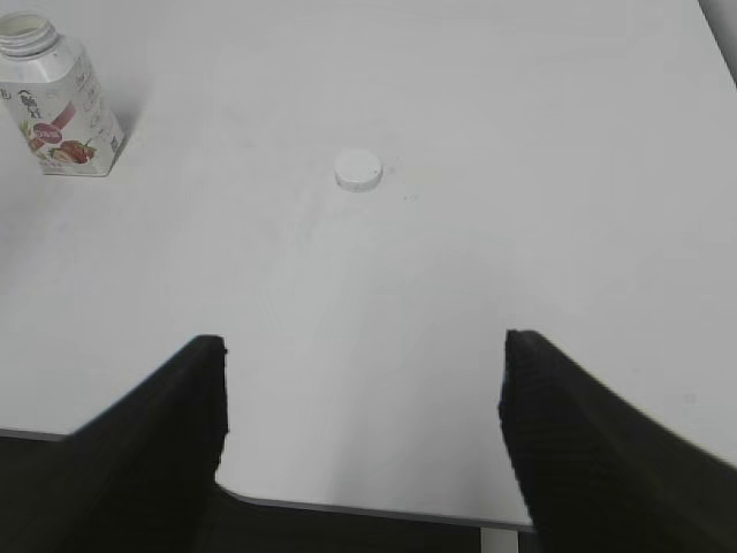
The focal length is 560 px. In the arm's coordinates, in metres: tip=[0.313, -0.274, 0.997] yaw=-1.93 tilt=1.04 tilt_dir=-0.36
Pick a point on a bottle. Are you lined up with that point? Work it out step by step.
Bottle: pixel (58, 97)
Spot straight below the gripper: (359, 544)
Offset right in the image ≈ -0.212 m
Offset up in the image ≈ 0.280 m
Image right, in the arm's axes = (cos(yaw), sin(yaw)) = (cos(-1.93), sin(-1.93)) = (-0.352, -0.936)
Image up, in the arm's axes = (-sin(yaw), cos(yaw)) = (0.936, -0.352)
Move = offset right * image right + offset up * image up = -0.212 * (-0.352, -0.936) + 0.280 * (0.936, -0.352) = (0.337, 0.100) m
Target = tip + move = (0.313, -0.274) + (0.337, 0.100) = (0.650, -0.174) m
Distance to move = sqrt(0.337^2 + 0.100^2) = 0.352 m
Lined up (within 0.02 m)? 0.352 >= 0.02, so no
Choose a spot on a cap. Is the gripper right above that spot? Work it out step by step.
Cap: pixel (358, 172)
Spot straight below the gripper: (359, 544)
Offset right in the image ≈ 0.002 m
Offset up in the image ≈ 0.269 m
Image right, in the arm's axes = (cos(yaw), sin(yaw)) = (cos(-1.93), sin(-1.93)) = (-0.352, -0.936)
Image up, in the arm's axes = (-sin(yaw), cos(yaw)) = (0.936, -0.352)
Move = offset right * image right + offset up * image up = 0.002 * (-0.352, -0.936) + 0.269 * (0.936, -0.352) = (0.251, -0.097) m
Target = tip + move = (0.313, -0.274) + (0.251, -0.097) = (0.564, -0.371) m
Distance to move = sqrt(0.251^2 + (-0.097)^2) = 0.269 m
Lined up (within 0.02 m)? 0.269 >= 0.02, so no
